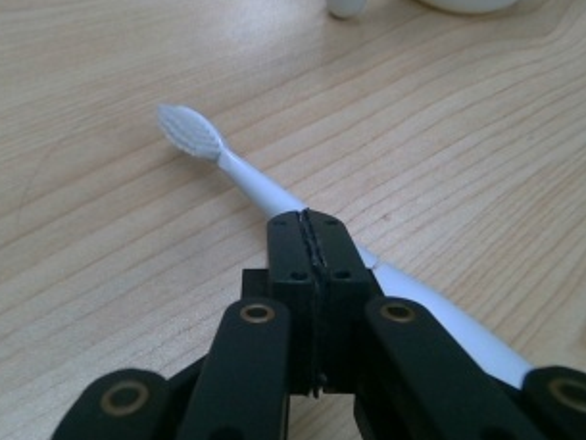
Of the surface at (364, 398) and the surface at (431, 254), the lower depth value goes to the surface at (364, 398).
The camera is separated from the surface at (56, 116) by 5.6 in.
In terms of distance to the camera, between the surface at (110, 298) and the surface at (164, 25) the larger belongs to the surface at (164, 25).
The camera is separated from the surface at (93, 112) by 5.7 in.
